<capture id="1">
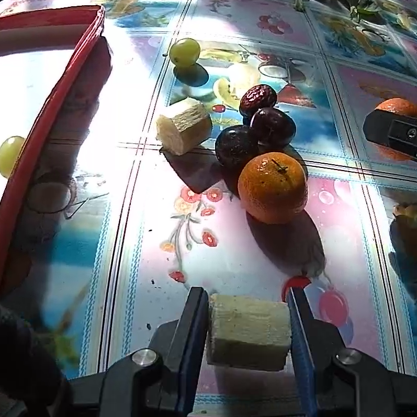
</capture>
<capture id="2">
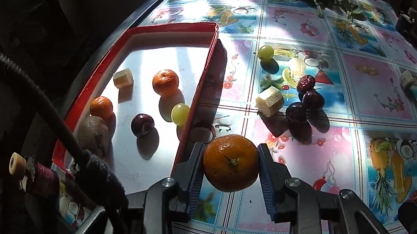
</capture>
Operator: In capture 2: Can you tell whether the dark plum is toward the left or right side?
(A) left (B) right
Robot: A
